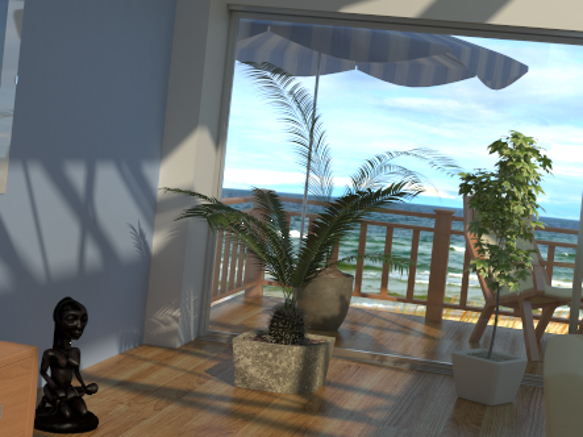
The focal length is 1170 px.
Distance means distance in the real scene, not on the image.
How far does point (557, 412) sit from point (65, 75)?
9.20 ft

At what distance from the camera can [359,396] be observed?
589 centimetres

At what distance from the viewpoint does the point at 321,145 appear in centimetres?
686

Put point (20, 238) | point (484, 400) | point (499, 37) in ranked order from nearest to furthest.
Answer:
point (20, 238), point (484, 400), point (499, 37)

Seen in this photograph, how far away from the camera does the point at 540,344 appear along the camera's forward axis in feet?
21.7

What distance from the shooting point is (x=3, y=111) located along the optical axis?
4727mm

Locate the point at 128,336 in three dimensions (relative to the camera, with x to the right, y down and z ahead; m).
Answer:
(-0.89, 0.64, 6.48)

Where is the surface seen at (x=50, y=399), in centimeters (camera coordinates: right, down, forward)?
(-98, 73, 481)

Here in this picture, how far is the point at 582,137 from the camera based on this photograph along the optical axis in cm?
652

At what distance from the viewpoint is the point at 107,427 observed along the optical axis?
487cm

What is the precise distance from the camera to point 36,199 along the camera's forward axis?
5141 millimetres

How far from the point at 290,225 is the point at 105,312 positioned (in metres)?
1.33

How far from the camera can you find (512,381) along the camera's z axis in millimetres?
6022

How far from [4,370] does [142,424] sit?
121 centimetres

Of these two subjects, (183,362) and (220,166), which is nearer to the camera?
(183,362)

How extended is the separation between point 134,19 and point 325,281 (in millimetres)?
1941

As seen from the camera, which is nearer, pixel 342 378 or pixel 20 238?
pixel 20 238

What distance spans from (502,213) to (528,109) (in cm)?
97

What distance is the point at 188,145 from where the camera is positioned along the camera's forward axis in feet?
21.7

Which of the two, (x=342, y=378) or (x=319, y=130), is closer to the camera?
(x=342, y=378)

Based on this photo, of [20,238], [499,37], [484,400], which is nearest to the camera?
[20,238]

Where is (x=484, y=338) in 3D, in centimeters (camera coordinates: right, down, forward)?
(111, 69, 669)

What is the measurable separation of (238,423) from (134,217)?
1630 millimetres
